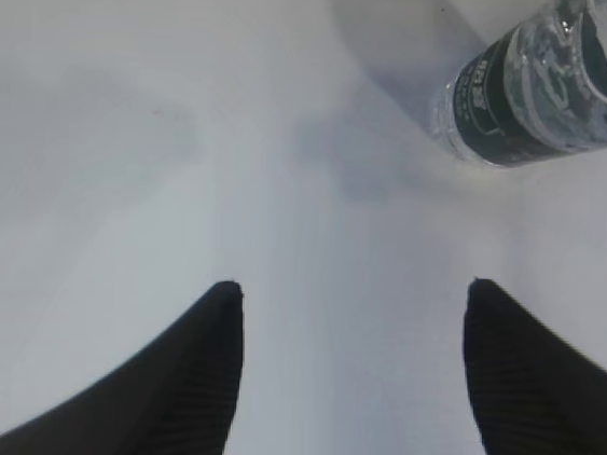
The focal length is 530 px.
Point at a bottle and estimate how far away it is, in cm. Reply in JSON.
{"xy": [590, 74], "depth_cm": 16.9}
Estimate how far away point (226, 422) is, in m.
0.11
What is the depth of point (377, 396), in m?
0.27
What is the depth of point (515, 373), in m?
0.09
